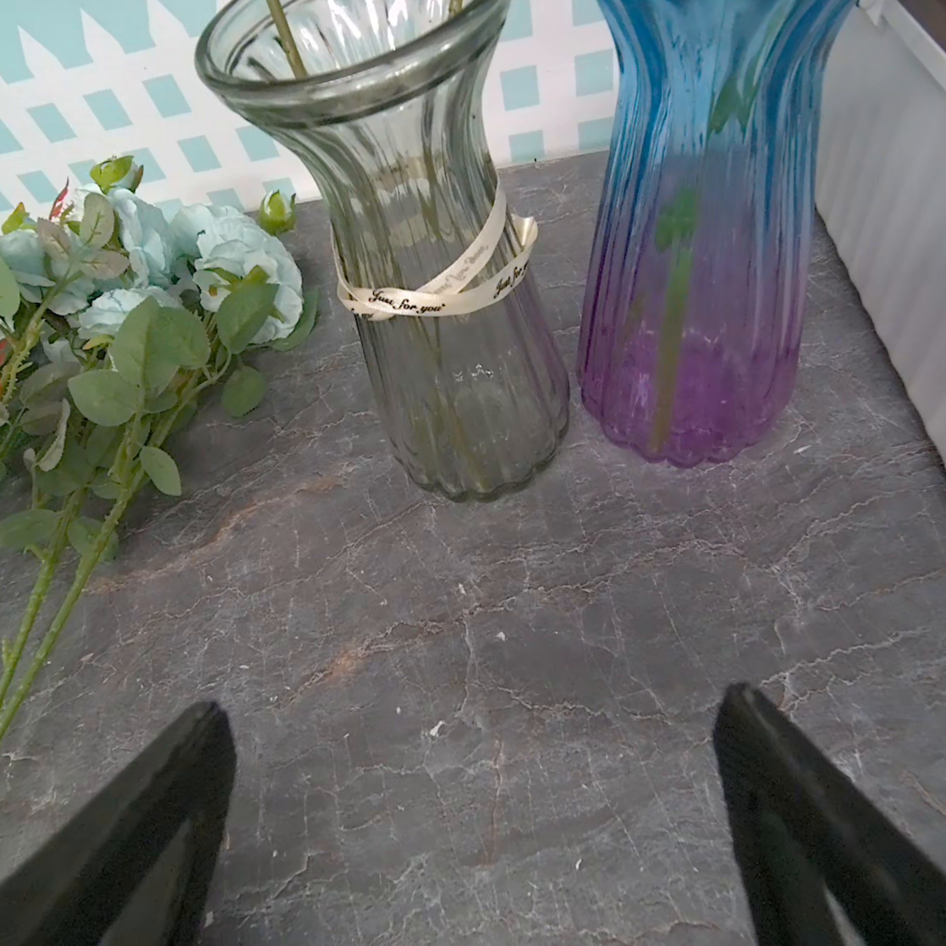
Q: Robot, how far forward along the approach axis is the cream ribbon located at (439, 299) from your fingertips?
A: 14.8cm
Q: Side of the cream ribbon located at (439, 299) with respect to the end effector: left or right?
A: Left
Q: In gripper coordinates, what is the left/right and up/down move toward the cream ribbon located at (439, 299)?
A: 1.1cm to the left, 3.1cm up
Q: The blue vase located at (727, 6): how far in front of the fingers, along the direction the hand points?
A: 11.2cm
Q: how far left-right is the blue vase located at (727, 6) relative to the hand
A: 6.6cm to the right
